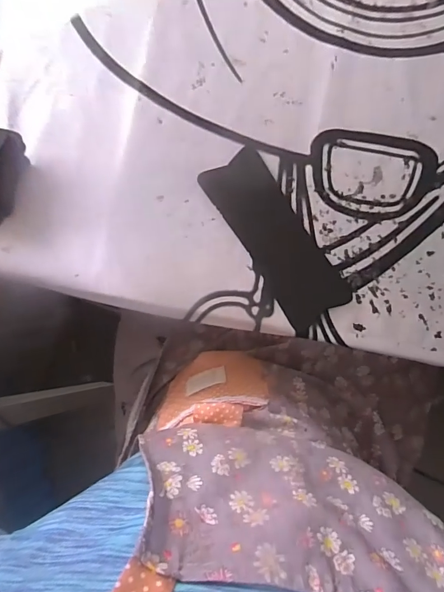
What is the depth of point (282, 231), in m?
0.41
